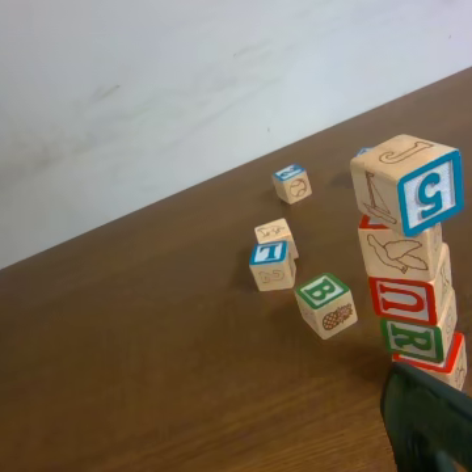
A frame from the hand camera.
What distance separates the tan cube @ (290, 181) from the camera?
47.2 centimeters from the camera.

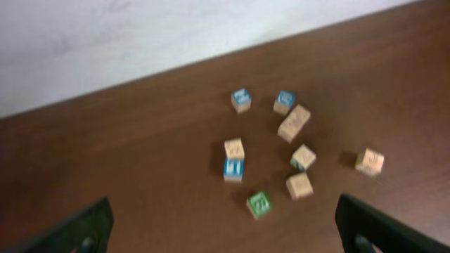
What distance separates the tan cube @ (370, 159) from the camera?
38.9 centimeters from the camera.

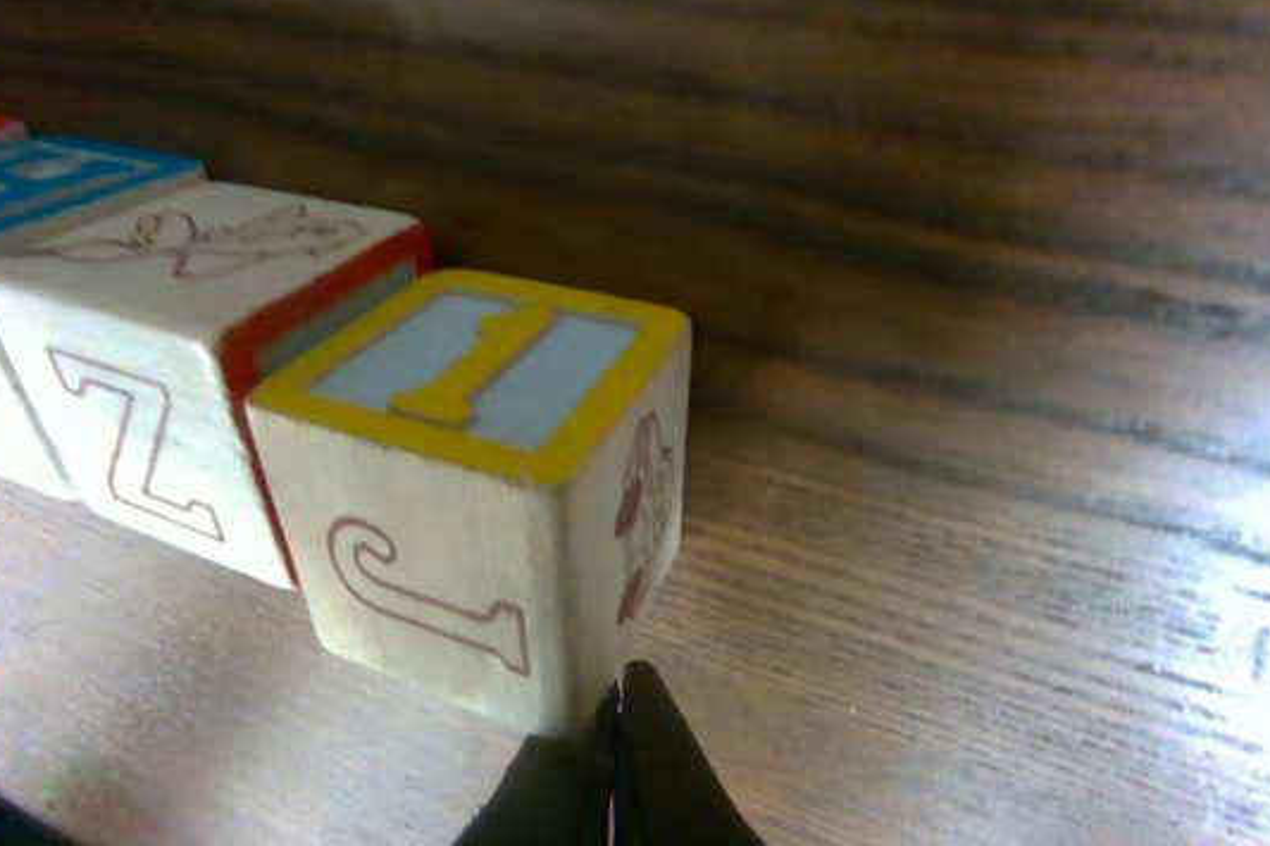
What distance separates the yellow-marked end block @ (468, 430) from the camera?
6.2 centimeters from the camera.

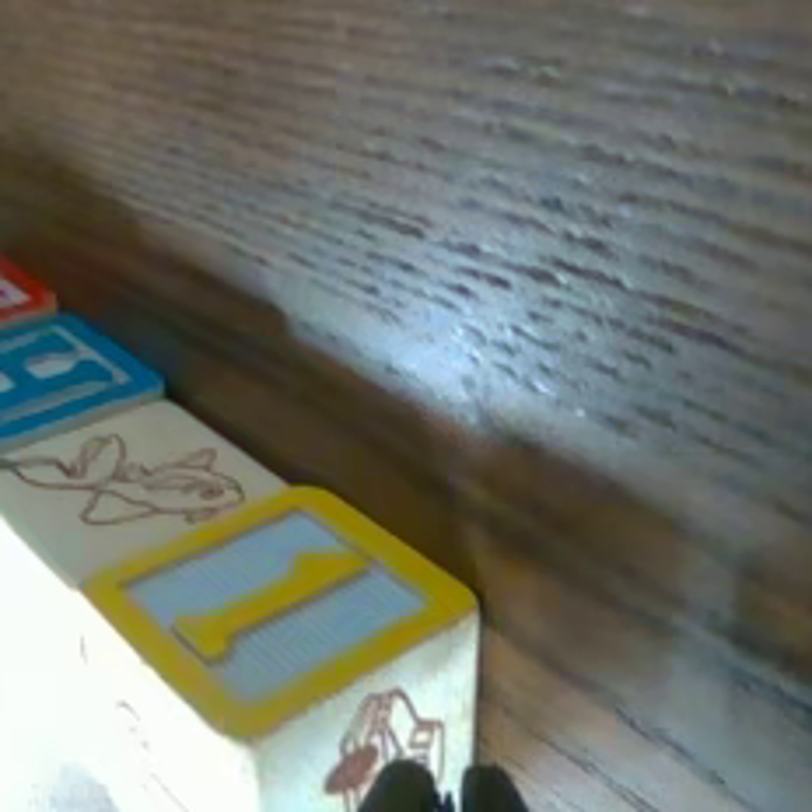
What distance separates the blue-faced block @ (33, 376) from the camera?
15.2 centimeters from the camera.

